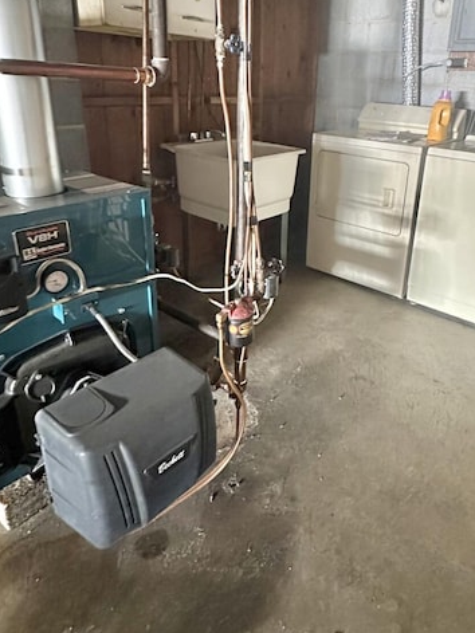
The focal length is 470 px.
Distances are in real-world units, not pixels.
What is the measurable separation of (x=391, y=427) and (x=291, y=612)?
777 mm

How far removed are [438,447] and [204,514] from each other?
871 mm

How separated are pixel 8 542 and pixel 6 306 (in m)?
0.75

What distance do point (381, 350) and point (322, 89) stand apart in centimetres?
212

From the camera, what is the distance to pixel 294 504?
1.60 meters

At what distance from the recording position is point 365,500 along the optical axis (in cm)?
159

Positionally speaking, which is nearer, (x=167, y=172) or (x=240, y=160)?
(x=240, y=160)

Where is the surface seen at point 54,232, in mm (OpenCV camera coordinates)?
(-463, -230, 1254)

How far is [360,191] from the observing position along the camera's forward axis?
261 cm

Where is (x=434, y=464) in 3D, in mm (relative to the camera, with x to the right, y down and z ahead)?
(713, 514, 1701)

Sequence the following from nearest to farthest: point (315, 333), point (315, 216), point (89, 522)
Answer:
point (89, 522) < point (315, 333) < point (315, 216)

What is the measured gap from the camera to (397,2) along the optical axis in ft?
8.82

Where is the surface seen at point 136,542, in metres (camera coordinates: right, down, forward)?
(-0.28, 0.63, 1.53)

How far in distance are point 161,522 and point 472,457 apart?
3.59 ft

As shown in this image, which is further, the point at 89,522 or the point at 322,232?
the point at 322,232

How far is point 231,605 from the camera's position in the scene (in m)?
1.36

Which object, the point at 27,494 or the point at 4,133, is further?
the point at 27,494

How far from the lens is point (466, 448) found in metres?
1.75

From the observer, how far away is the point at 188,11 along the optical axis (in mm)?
1919

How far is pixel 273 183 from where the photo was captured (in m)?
2.37

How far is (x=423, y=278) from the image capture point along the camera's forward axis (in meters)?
2.54

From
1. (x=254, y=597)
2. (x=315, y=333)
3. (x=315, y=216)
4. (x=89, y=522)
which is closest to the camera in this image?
(x=89, y=522)

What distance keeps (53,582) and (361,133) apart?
2.72 m
